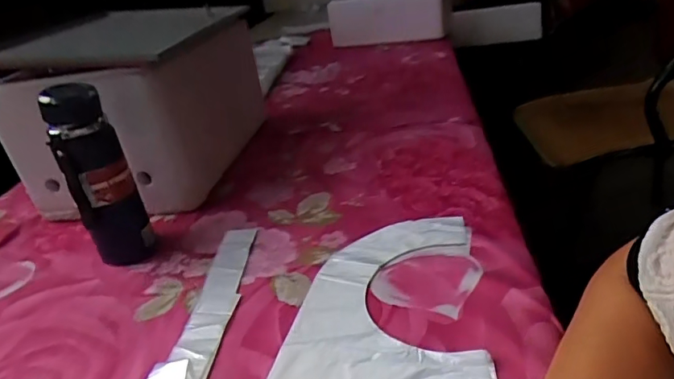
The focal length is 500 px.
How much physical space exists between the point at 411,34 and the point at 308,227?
2.978 feet

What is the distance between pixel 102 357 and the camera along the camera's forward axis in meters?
0.524

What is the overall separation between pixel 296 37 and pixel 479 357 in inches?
46.33

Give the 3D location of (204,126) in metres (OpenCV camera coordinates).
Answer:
(-0.211, -0.100, 0.799)

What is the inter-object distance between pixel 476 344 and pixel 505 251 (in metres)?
0.150

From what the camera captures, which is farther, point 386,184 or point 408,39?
point 408,39

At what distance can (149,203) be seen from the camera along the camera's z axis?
30.10 inches

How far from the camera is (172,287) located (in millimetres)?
617

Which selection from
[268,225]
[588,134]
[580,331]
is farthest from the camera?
[588,134]

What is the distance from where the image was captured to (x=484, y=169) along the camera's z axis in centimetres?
75.0

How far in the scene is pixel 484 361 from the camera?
1.468ft

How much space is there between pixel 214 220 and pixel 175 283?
0.454 feet

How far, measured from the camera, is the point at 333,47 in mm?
1457

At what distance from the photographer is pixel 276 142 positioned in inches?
33.87

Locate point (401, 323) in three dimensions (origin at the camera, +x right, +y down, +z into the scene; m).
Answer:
(0.066, 0.137, 0.509)

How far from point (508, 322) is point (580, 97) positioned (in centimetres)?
98.0

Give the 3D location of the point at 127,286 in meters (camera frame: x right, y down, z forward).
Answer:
(-0.262, 0.122, 0.627)

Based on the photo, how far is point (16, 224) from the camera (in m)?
0.810

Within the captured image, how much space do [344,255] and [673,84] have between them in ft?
3.029

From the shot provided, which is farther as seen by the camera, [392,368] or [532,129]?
[532,129]

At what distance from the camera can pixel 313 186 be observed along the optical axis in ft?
2.559

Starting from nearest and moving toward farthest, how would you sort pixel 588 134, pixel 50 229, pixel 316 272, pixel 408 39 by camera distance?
pixel 316 272 < pixel 50 229 < pixel 588 134 < pixel 408 39

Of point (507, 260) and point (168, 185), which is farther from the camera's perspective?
point (168, 185)
